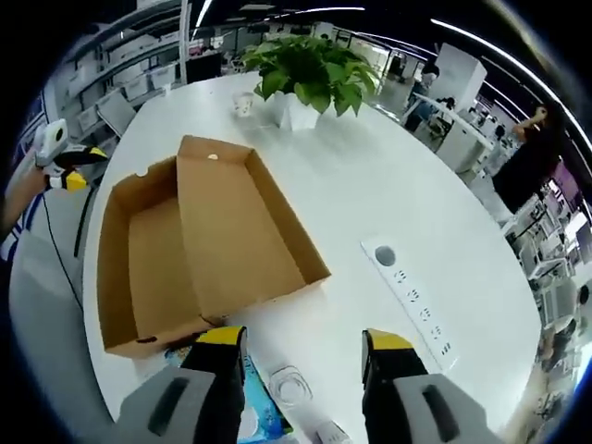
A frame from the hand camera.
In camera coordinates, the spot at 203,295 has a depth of 169 millimeters.
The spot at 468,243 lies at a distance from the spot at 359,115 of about 655 millimeters.
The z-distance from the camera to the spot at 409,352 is 73 millimeters.
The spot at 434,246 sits 359 millimeters from the camera.
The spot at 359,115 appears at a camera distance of 692 millimeters.
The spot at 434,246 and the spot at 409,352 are 371 millimeters apart.
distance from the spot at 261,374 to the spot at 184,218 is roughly 221 millimeters
